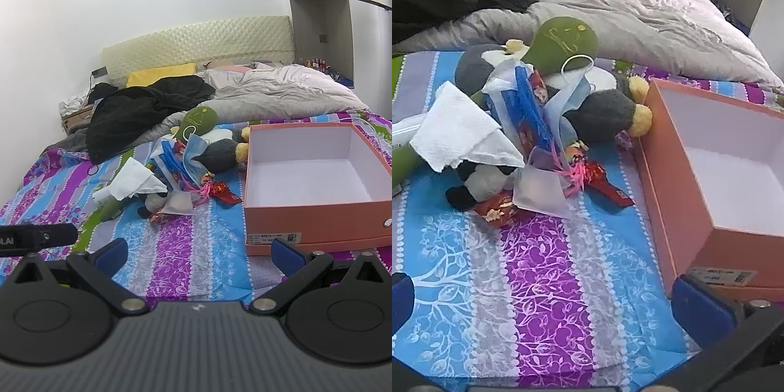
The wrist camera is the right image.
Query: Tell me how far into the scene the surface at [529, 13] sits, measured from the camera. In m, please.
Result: Roughly 0.775 m
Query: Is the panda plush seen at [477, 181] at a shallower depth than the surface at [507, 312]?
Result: No
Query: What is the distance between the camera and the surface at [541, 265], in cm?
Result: Roughly 44.9 cm
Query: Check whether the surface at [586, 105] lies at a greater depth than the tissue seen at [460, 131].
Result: Yes
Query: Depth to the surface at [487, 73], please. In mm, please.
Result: Roughly 566 mm
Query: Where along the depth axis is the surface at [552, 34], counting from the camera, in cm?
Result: Roughly 58.3 cm
